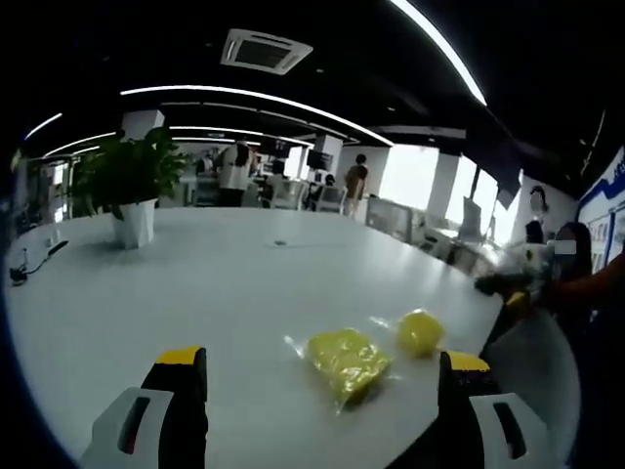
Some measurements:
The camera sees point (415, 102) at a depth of 2.670 metres.
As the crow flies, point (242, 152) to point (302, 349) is 2.707 metres.
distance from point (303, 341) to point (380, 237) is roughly 0.828 metres
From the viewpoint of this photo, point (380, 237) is 1.015 metres away.
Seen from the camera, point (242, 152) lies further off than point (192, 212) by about 1.501 metres.
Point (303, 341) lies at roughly 0.281 metres from the camera.
